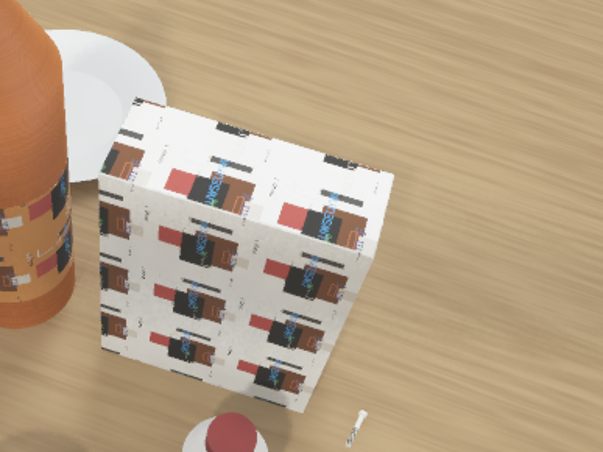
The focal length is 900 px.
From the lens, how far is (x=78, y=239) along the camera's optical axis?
0.717 metres

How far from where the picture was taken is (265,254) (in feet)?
1.690

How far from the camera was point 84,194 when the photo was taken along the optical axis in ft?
2.438

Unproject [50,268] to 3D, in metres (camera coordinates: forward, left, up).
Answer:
(0.620, 0.177, -0.030)

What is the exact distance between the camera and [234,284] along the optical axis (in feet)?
1.798

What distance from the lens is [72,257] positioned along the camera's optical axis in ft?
2.154

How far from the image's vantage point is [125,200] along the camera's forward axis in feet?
1.660

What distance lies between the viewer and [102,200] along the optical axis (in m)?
0.512

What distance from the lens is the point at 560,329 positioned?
75.1 cm

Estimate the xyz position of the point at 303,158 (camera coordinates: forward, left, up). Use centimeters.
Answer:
(52.4, 0.0, 3.9)
